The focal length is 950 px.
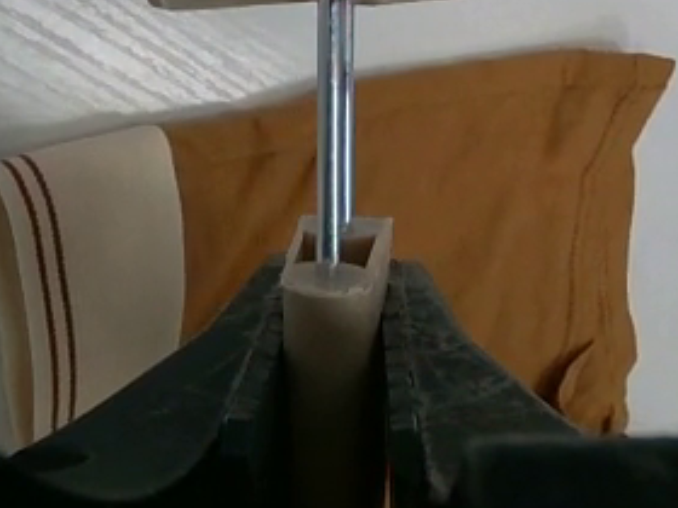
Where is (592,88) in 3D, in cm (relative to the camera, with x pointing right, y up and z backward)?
(7.7, 5.1, -28.2)

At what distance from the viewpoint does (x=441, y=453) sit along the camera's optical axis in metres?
0.07

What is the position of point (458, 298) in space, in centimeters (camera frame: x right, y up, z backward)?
(3.5, -1.2, -27.4)

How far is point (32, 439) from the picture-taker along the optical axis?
0.20m

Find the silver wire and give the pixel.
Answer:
(335, 61)

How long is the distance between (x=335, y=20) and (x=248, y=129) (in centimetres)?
10.1

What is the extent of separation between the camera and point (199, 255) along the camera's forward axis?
0.696 ft

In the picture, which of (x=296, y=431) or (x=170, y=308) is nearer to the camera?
(x=296, y=431)

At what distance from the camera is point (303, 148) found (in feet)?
0.72

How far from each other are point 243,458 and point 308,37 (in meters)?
0.15

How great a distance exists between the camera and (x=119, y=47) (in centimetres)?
18.8

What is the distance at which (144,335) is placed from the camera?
20.8 centimetres

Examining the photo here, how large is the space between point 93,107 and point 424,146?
3.60 inches

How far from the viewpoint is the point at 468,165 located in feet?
0.85

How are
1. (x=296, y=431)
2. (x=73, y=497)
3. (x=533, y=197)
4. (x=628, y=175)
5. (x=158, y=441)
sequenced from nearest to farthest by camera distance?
(x=73, y=497)
(x=158, y=441)
(x=296, y=431)
(x=533, y=197)
(x=628, y=175)

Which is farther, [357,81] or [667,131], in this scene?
[667,131]

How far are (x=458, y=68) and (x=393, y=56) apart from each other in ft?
0.07

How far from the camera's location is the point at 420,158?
0.25 m
